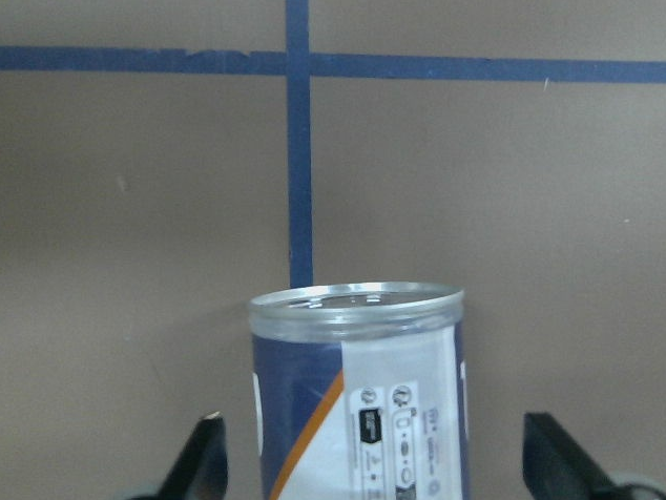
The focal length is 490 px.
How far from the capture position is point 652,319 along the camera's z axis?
0.745ft

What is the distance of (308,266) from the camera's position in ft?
0.696

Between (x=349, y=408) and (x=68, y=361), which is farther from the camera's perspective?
(x=68, y=361)

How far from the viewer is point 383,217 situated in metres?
0.215

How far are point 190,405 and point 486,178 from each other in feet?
0.537

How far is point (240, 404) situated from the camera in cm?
21.1

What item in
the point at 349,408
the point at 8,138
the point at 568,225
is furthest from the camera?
the point at 568,225

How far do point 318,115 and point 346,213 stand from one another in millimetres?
44

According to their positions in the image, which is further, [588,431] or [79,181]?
[588,431]

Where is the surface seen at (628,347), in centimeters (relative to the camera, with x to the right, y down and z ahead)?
(13.8, 4.5, 22.6)

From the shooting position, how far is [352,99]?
0.697ft

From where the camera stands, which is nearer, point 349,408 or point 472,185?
point 349,408

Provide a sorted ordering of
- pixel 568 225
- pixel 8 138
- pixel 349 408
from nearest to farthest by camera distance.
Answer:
pixel 349 408 → pixel 8 138 → pixel 568 225

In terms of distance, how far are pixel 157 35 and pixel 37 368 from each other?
0.148 metres

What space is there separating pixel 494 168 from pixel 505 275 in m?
0.049

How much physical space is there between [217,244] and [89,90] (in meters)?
0.082

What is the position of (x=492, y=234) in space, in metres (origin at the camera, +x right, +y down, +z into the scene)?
(0.072, -0.007, 0.219)

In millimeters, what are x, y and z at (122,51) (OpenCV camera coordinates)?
(-88, -83, 204)

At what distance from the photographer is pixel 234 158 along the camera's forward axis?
20.9 centimetres

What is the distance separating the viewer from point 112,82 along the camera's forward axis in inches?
8.02

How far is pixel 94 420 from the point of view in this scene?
20.5cm

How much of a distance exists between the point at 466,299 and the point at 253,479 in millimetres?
123

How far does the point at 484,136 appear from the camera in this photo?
0.218 meters
